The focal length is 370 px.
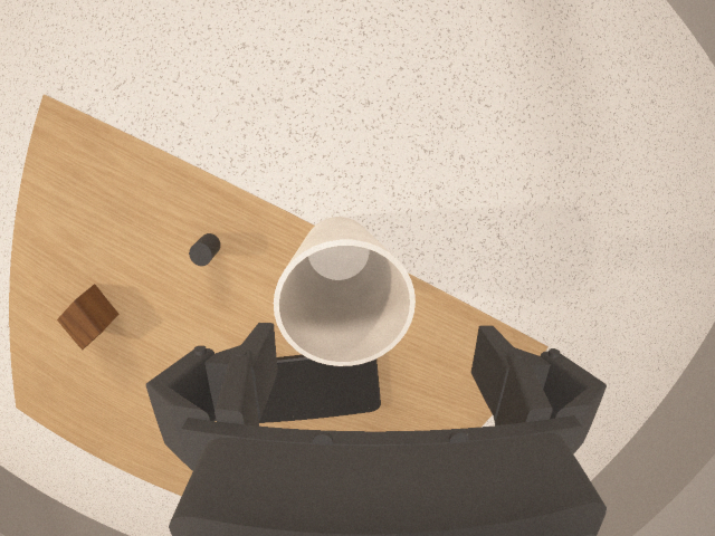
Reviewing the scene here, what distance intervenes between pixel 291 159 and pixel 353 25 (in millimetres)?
111

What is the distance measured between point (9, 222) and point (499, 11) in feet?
1.587

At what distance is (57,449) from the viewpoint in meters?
0.356

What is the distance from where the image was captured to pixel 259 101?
24.0cm

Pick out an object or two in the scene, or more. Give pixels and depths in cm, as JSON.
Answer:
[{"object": "phone", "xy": [321, 390], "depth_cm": 32.4}, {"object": "cup", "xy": [343, 296], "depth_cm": 26.9}, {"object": "block", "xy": [87, 316], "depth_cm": 24.9}, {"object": "cap", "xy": [205, 249], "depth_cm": 24.9}]

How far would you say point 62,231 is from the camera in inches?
10.04

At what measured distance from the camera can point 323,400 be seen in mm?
329

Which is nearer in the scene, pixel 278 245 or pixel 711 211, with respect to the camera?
pixel 278 245

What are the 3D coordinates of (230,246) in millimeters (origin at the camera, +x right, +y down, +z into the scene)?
(-100, -17, 276)

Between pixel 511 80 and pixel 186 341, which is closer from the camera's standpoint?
pixel 511 80

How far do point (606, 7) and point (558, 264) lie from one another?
255 millimetres

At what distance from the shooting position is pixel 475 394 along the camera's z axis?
1.166 feet

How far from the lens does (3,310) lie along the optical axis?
0.905ft

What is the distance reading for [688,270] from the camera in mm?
333

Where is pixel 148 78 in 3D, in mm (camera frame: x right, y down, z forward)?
(-160, -145, 222)

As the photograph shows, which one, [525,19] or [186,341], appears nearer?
[525,19]

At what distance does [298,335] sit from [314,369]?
118mm

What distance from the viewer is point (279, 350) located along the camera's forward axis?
314 mm
